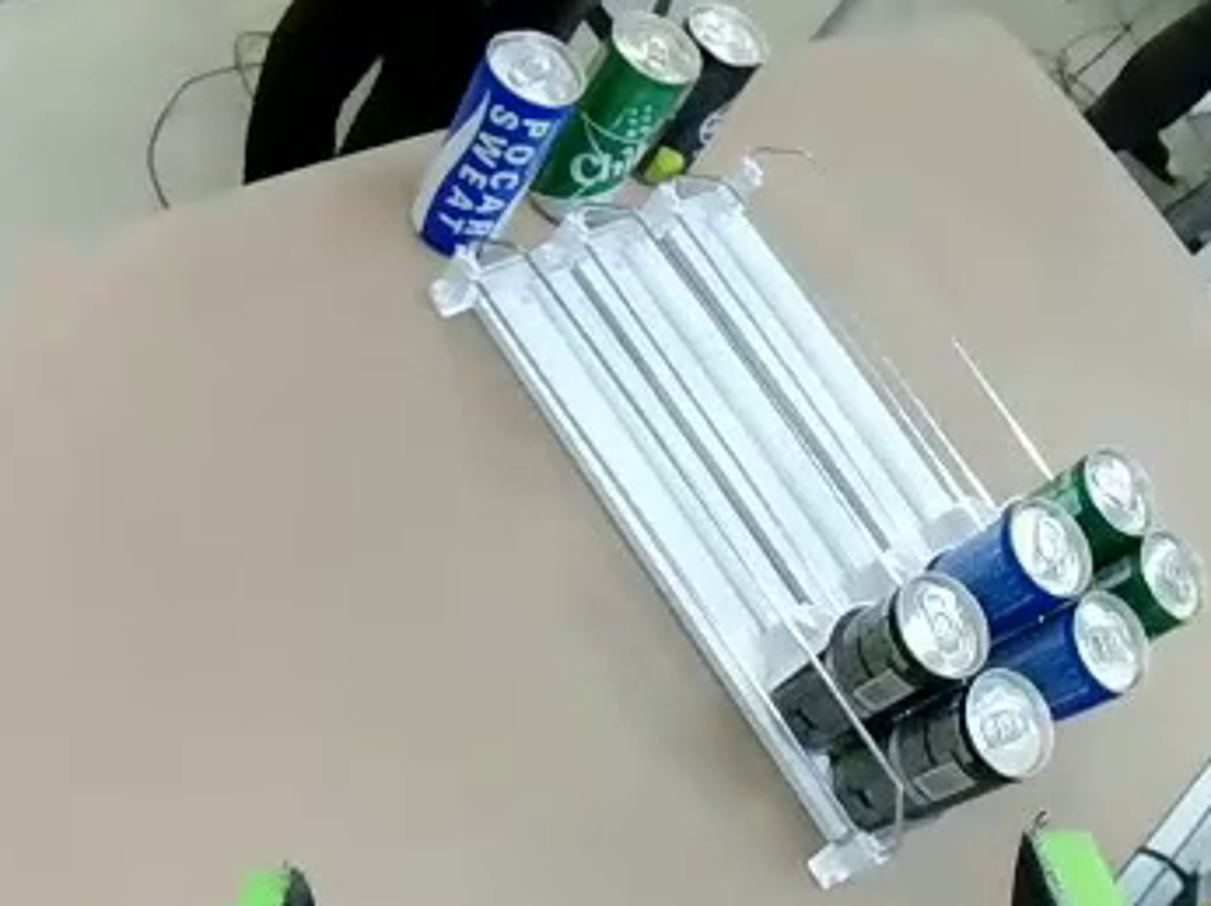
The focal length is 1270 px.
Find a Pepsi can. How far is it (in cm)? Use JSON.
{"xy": [1030, 564], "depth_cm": 57.3}
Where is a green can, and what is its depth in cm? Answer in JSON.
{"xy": [1107, 491], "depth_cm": 61.7}
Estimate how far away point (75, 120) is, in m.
1.664
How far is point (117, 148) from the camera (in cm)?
167.3
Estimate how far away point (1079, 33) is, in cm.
298.2
